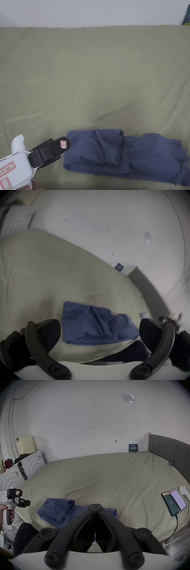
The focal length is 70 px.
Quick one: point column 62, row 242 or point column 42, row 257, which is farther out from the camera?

point column 62, row 242

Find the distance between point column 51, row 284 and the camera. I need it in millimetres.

247 mm

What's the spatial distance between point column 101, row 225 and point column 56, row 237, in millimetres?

680 mm

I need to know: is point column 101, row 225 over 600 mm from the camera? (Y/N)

Y

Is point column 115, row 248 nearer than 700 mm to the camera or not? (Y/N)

N

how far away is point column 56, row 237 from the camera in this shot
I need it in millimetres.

555 mm

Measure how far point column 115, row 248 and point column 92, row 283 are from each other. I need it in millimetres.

931 mm

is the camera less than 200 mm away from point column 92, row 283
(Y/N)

N

